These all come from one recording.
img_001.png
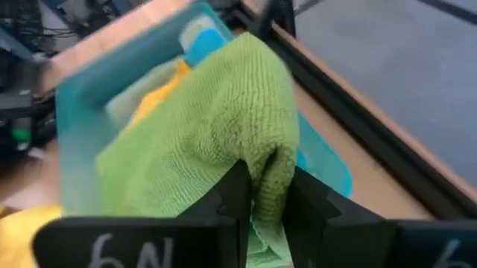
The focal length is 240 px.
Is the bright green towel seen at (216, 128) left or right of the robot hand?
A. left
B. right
A.

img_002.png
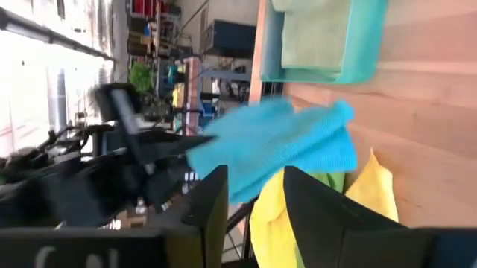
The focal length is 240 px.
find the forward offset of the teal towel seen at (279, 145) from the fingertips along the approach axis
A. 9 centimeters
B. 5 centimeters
A.

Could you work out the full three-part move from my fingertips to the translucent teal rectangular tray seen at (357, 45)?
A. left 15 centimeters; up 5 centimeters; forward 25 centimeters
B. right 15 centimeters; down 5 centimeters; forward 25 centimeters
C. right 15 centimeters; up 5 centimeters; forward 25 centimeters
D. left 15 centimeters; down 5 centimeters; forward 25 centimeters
C.

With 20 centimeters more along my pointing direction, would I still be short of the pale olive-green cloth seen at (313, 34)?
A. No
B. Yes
B.

